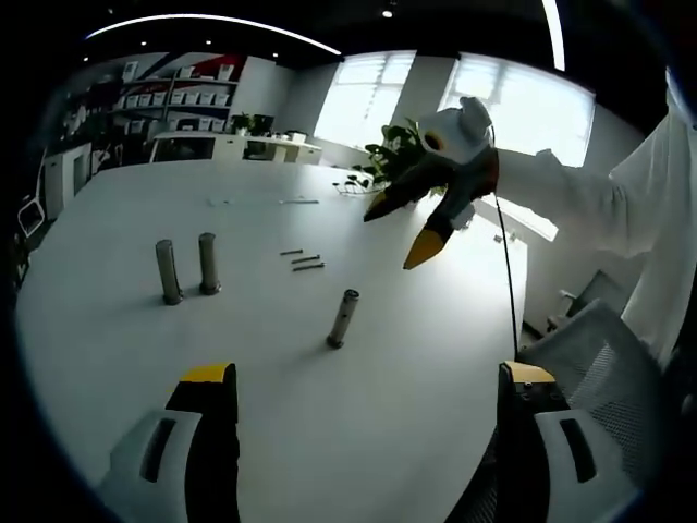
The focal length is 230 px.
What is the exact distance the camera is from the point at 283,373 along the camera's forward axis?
0.559 feet

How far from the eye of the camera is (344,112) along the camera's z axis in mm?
3300

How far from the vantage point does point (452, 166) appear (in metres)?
0.228

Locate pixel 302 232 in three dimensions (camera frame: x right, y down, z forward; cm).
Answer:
(-11.0, -6.0, 40.8)

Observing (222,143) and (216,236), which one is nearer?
(216,236)

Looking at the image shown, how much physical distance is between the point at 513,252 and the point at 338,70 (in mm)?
4384

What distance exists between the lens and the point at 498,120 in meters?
1.841

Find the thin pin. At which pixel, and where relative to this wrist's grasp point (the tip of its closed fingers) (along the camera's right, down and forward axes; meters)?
(343, 318), offset (-0.020, -0.012, 0.083)

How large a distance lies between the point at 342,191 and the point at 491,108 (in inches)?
94.02

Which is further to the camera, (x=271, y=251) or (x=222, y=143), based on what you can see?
(x=222, y=143)

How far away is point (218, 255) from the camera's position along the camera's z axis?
10.65 inches

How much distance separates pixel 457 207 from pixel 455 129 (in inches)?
3.28

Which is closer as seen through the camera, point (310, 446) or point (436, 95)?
point (310, 446)

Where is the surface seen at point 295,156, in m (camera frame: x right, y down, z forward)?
(-0.961, -1.575, 2.955)

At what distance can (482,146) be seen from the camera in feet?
0.654

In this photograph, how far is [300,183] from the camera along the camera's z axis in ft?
2.412

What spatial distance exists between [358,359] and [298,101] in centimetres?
539.3

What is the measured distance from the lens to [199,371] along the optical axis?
0.076 m
